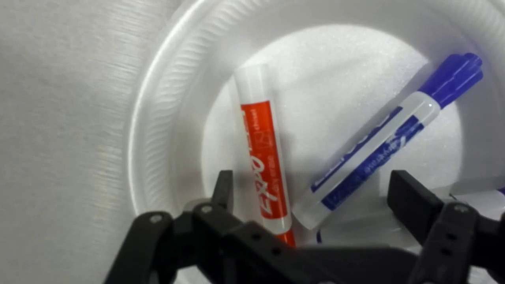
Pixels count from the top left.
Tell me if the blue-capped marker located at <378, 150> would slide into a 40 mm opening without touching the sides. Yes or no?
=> yes
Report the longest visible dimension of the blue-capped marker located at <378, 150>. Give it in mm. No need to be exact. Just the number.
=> 119
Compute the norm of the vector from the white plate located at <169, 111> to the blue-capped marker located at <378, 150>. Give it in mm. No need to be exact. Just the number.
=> 111
